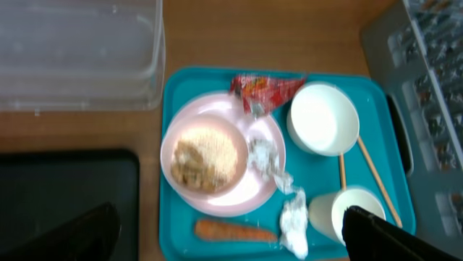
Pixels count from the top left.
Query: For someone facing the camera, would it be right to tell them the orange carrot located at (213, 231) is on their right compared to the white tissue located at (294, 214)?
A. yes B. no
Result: A
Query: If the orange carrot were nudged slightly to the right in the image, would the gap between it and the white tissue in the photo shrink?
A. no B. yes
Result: B
